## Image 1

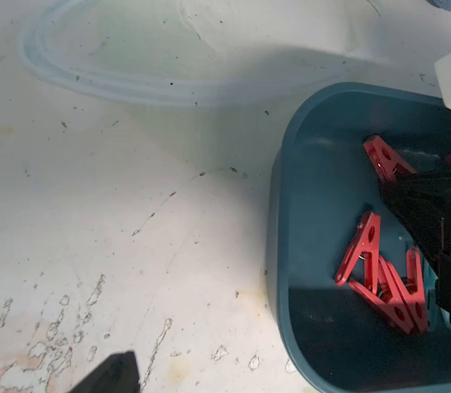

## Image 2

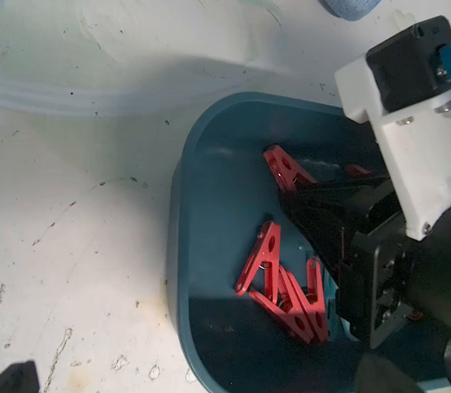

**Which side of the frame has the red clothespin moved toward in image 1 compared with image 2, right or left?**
right

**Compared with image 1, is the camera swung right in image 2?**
yes

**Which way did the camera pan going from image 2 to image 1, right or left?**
left

